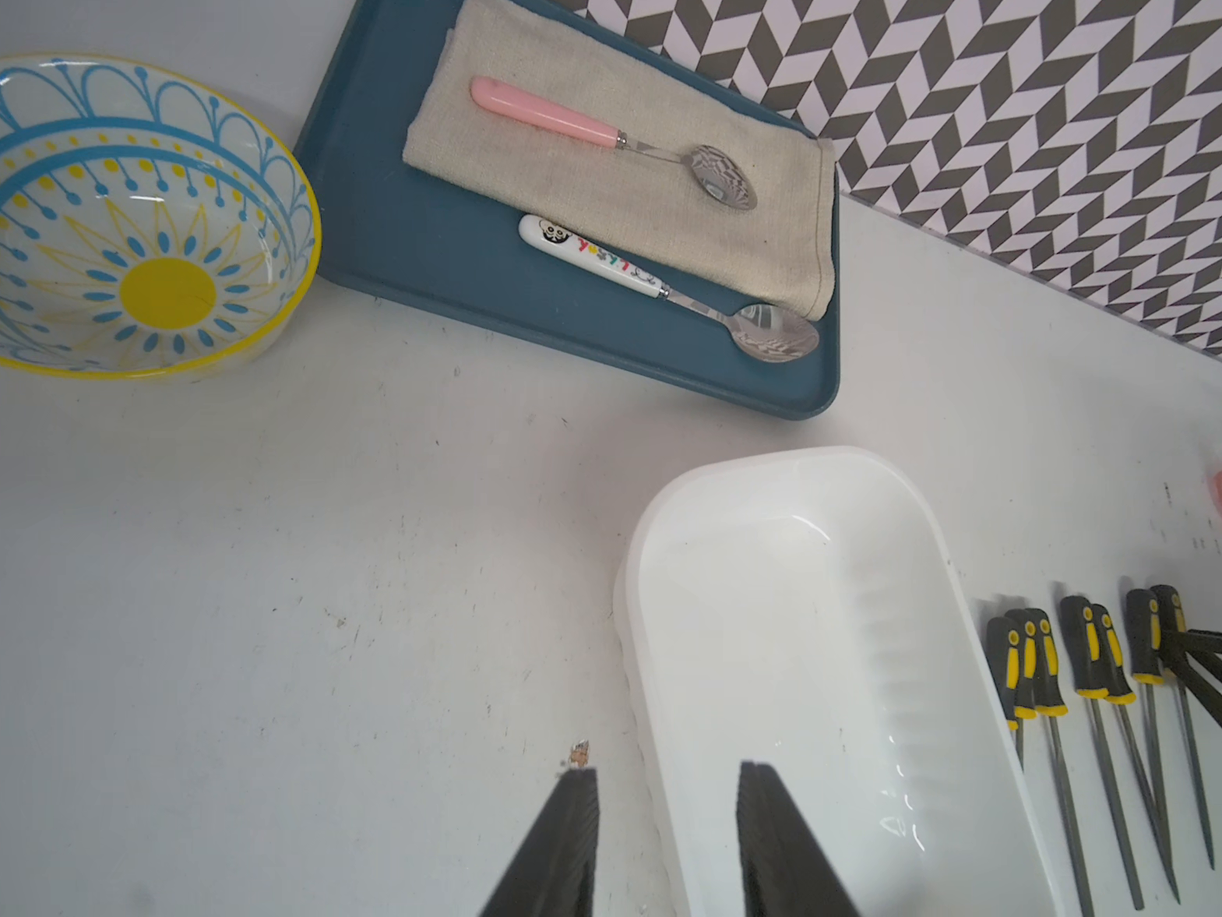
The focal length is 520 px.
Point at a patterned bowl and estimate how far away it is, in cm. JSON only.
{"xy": [86, 217], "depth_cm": 22.8}
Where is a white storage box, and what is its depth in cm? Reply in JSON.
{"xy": [781, 630], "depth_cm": 29.1}
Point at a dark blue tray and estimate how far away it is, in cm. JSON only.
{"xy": [419, 250], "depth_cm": 28.7}
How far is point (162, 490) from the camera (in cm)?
22.1
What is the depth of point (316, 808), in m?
0.21
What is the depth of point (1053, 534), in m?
0.40
